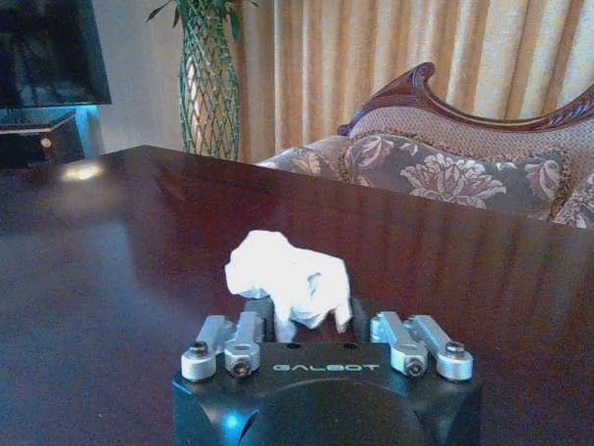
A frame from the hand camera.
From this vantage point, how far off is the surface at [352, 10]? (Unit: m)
2.01 m

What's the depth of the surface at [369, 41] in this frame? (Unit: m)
2.03 m

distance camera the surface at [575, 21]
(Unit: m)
1.54 m

